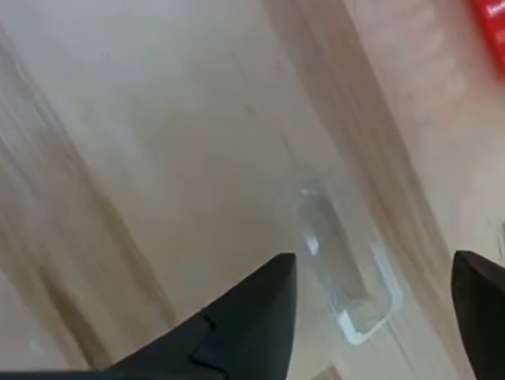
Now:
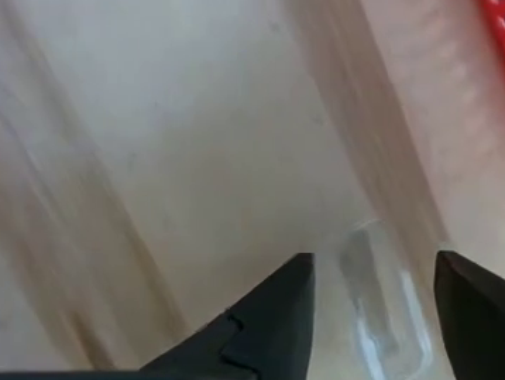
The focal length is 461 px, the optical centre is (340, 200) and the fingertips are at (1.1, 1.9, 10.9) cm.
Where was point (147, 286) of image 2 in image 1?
[112, 239]
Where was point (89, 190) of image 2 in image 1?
[48, 146]
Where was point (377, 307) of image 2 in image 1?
[343, 256]
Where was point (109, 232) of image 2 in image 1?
[70, 186]
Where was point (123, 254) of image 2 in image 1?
[86, 209]
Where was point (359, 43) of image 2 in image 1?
out of view
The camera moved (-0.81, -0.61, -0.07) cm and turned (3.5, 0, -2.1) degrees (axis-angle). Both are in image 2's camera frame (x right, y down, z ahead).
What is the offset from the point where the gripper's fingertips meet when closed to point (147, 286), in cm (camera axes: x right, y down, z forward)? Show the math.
In image 1: (112, 239)
Lens distortion: small
With the camera's turn undone = (112, 239) rotated by (-3.5, 0, 2.1) degrees = (109, 259)
Parallax in x = 109 - 147 = -38 px
Pixels from centre = 109 - 340 = -231 px
Depth = (focal length * move right - pixels from centre * move ahead) / parallax = (461 * (-0.81) - (-231) * (-0.07)) / (-38) = (-373.41 - 16.17) / (-38) = -389.58 / (-38) = 10.3 cm
Right of the camera = (x - centre x) * depth / focal length = (147 - 340) * 10.3 / 461 = -4.3 cm
Down from the camera = (y - centre y) * depth / focal length = (286 - 200) * 10.3 / 461 = 1.9 cm
Offset = (right, down, depth) - fingertips = (-4.3, 1.9, 10.3) - (1.1, 1.9, 10.9) = (-5.4, 0.0, -0.6) cm
Would closing now pinch that exact spot? no
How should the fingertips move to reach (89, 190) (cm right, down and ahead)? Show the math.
In image 1: (48, 146)
Lens distortion: small
With the camera's turn undone = (48, 146) rotated by (-3.5, 0, 2.1) degrees = (51, 164)
Parallax in x = 51 - 89 = -38 px
Pixels from centre = 51 - 340 = -289 px
Depth = (focal length * move right - pixels from centre * move ahead) / parallax = (461 * (-0.81) - (-289) * (-0.07)) / (-38) = (-373.41 - 20.23) / (-38) = -393.64 / (-38) = 10.4 cm
Right of the camera = (x - centre x) * depth / focal length = (89 - 340) * 10.4 / 461 = -5.7 cm
Down from the camera = (y - centre y) * depth / focal length = (190 - 200) * 10.4 / 461 = -0.2 cm
Offset = (right, down, depth) - fingertips = (-5.7, -0.2, 10.4) - (1.1, 1.9, 10.9) = (-6.8, -2.1, -0.5) cm
Would closing now pinch that exact spot? no
